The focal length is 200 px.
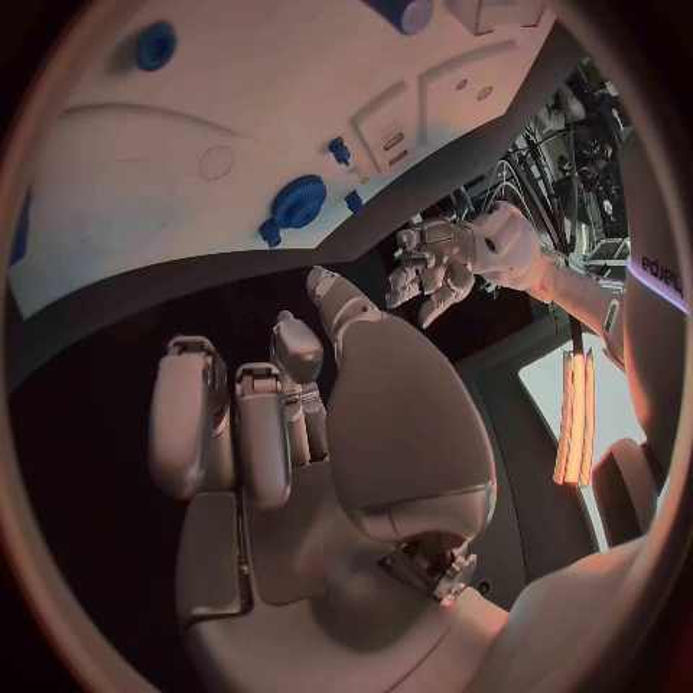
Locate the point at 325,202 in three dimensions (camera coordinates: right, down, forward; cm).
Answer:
(-2.0, -14.8, 22.5)

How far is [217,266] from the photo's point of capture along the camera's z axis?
208 mm

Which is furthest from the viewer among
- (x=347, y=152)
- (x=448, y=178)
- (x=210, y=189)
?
(x=448, y=178)

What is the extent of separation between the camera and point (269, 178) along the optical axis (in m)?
0.131

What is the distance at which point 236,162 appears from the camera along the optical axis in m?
0.097

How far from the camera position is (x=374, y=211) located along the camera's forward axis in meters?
0.364

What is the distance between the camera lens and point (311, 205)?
17.4 centimetres

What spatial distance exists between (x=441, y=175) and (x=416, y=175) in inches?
4.29

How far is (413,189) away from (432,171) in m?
0.060

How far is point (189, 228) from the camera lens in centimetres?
11.6

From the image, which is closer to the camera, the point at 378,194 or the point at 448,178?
the point at 378,194

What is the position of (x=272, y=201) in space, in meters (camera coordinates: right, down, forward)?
(-0.066, -0.112, 0.161)

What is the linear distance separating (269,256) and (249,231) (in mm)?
110

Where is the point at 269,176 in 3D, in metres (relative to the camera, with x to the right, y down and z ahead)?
(-0.059, -0.111, 0.130)

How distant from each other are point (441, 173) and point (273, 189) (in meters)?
0.370

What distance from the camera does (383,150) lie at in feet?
0.534

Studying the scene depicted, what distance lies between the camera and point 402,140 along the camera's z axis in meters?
0.157

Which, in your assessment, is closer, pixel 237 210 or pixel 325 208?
pixel 237 210

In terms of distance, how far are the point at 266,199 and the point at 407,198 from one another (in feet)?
1.180

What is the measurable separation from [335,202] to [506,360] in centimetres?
295.3

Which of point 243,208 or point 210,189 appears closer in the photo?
point 210,189

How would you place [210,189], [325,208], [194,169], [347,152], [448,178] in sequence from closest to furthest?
[194,169] → [210,189] → [347,152] → [325,208] → [448,178]

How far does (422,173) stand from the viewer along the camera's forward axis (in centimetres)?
28.5
